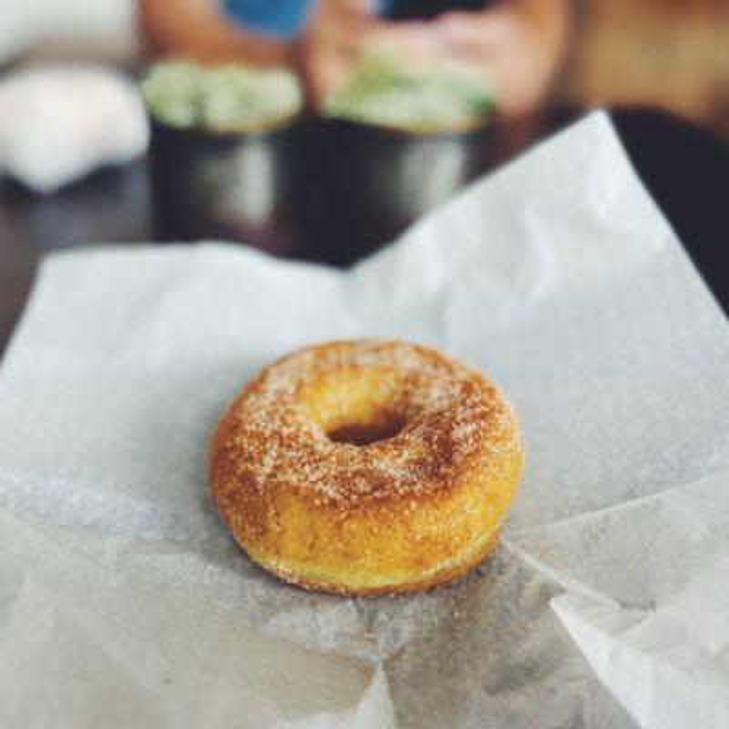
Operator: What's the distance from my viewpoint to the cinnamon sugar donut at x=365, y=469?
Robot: 332 mm.
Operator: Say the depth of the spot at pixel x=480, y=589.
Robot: 328 mm.
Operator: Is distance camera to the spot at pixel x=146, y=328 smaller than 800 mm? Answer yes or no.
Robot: Yes.
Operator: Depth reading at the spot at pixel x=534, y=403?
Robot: 377 mm.
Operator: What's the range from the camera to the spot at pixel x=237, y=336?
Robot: 414 mm.
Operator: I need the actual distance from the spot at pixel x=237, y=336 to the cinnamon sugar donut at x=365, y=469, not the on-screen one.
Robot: 98 mm.
